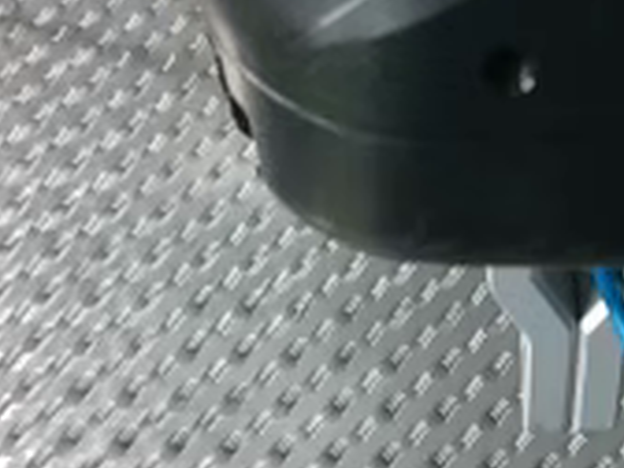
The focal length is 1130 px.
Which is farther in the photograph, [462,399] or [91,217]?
[91,217]

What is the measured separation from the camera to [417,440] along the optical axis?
0.421m

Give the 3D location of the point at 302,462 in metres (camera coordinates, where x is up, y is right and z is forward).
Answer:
(-0.086, -0.004, 0.425)

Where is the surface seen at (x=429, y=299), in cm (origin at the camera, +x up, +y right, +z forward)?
(-2.6, 4.6, 44.7)

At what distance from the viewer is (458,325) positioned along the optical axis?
0.439m

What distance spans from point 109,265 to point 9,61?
4.45 inches

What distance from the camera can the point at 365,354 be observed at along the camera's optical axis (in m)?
0.440

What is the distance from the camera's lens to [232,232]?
1.552ft

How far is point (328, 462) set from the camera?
0.424 m

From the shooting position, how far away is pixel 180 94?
50.8 centimetres

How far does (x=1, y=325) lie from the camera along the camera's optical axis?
0.470 meters

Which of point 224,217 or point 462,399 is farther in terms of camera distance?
point 224,217

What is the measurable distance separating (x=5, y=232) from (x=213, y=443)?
0.423ft

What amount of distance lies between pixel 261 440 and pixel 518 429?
0.320 ft

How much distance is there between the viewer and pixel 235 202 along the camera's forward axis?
48.1cm

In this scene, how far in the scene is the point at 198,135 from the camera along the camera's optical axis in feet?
1.626

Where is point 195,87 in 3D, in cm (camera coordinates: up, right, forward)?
(6.3, -4.9, 50.7)

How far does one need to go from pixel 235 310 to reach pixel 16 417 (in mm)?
92

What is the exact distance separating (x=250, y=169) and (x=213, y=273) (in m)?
0.049

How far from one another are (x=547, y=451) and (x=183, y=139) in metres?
0.204
